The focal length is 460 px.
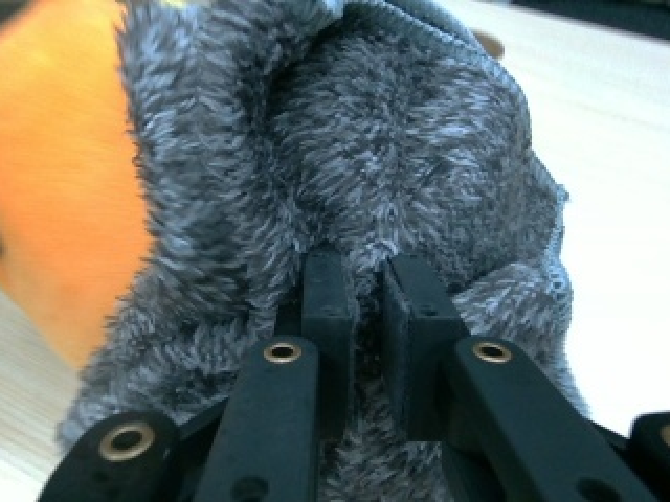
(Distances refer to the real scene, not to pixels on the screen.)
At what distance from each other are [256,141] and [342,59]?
0.112 feet

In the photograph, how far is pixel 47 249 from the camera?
130 millimetres

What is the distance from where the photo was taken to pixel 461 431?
70 mm

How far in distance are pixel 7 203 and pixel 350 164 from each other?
0.330 ft

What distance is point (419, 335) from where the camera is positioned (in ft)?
0.25

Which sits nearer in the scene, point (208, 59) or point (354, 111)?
point (208, 59)

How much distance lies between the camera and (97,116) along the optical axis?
4.80 inches

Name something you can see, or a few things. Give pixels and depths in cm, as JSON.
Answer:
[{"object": "grey fuzzy cover", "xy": [371, 157], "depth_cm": 10.7}]

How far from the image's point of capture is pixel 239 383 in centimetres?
6.3

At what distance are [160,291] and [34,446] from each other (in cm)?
12.4

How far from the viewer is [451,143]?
4.50 inches

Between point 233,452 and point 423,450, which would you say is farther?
point 423,450

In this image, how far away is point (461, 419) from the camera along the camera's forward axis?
0.07 meters

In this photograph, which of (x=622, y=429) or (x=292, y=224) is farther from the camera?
(x=622, y=429)

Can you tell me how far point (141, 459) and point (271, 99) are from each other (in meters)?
0.08

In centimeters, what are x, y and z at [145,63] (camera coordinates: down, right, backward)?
(-3.6, -3.6, -8.6)

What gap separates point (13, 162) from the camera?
0.407ft

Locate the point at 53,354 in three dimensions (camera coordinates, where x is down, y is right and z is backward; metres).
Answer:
(0.044, -0.118, -0.187)
